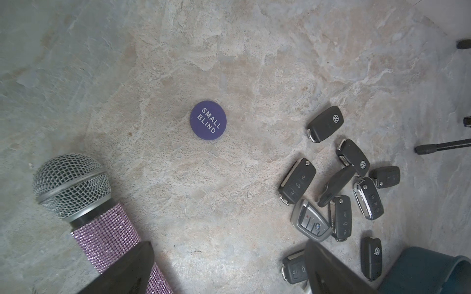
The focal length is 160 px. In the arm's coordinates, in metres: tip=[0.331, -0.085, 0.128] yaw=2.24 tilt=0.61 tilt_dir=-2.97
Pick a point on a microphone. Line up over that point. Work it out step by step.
Microphone: at (71, 185)
Spot straight below the gripper: (199, 202)
Error right in the picture ≈ -0.110 m
Error up in the picture ≈ 0.028 m
Picture right, in the arm's axes = (cos(yaw), sin(yaw)) = (cos(2.24), sin(2.24)) = (-0.620, 0.784)
Picture up, in the arm's axes = (-sin(yaw), cos(yaw)) = (-0.784, -0.620)
Move = error right × picture right + error up × picture up = -0.110 × (-0.620, 0.784) + 0.028 × (-0.784, -0.620) = (0.046, -0.104) m
Target = tip + move = (0.331, -0.085) + (0.046, -0.104) = (0.377, -0.189) m
Length of the move = √(0.046² + (-0.104)²) = 0.114 m
Lined up to begin with (within 0.02 m)? 0.114 ≥ 0.02, so no
